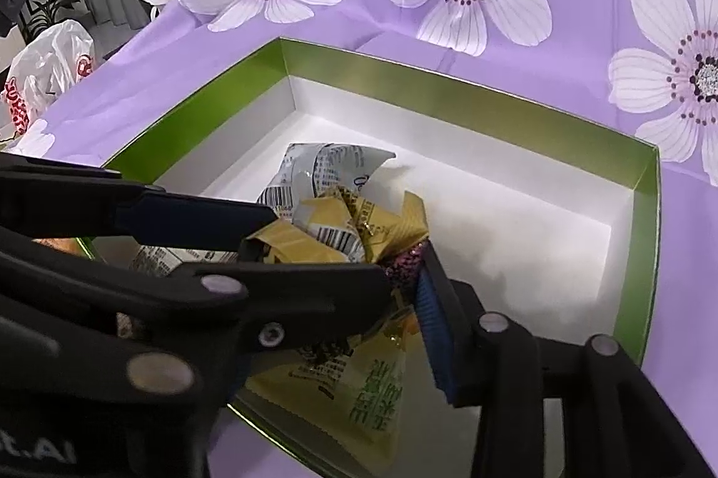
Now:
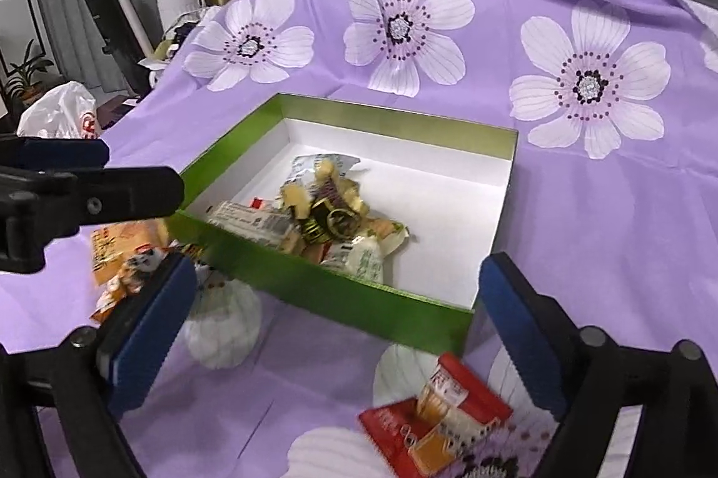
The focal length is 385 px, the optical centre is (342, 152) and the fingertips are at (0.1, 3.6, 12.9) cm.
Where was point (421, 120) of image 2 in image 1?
[497, 102]
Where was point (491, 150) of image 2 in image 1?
[606, 170]
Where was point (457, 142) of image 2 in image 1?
[556, 148]
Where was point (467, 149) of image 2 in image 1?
[569, 161]
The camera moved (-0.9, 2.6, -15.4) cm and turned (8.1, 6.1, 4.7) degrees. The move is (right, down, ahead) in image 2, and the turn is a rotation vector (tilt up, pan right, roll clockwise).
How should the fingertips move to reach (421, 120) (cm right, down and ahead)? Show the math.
In image 1: (497, 102)
Lens distortion: too large to triangulate
Depth by eye ≈ 36.9 cm
Right of the camera = (x - centre x) × depth / focal length = (421 - 342) × 36.9 / 385 = 7.6 cm
Down from the camera = (y - centre y) × depth / focal length = (120 - 152) × 36.9 / 385 = -3.1 cm
From the fingertips = (right, down, depth) - fingertips = (7.6, -3.1, 36.9) - (0.1, 3.6, 12.9) = (7.5, -6.7, 24.0) cm
If I closed now, would that point be between the fingertips? no
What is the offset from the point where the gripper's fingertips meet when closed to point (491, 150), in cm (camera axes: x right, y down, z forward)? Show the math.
In image 1: (606, 170)
Lens distortion: too large to triangulate
Depth by eye ≈ 35.0 cm
Right of the camera ≈ 14.3 cm
Down from the camera ≈ -0.1 cm
From the fingertips = (right, down, depth) - fingertips = (14.3, -0.1, 35.0) - (0.1, 3.6, 12.9) = (14.2, -3.7, 22.1) cm
If I closed now, would that point be between the fingertips? no
